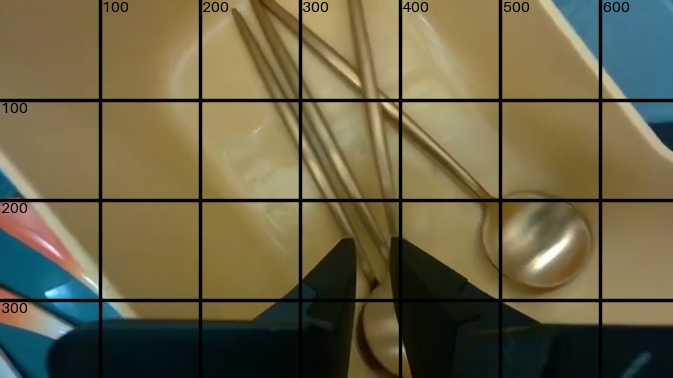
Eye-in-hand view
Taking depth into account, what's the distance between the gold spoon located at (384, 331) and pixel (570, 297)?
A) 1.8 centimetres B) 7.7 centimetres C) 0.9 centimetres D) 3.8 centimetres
B
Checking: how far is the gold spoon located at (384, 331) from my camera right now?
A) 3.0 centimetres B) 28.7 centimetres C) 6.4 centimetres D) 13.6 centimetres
D
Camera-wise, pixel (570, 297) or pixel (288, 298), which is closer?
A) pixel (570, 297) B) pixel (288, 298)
B
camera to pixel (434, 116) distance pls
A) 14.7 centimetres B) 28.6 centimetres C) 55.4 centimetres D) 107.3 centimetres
A
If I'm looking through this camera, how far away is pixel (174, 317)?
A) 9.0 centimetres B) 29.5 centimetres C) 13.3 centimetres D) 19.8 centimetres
A
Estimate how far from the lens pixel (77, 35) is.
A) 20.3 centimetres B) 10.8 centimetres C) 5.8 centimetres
B
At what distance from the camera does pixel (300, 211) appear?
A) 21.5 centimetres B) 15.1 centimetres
B
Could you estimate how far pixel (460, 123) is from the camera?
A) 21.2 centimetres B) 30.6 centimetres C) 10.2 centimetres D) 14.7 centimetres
D
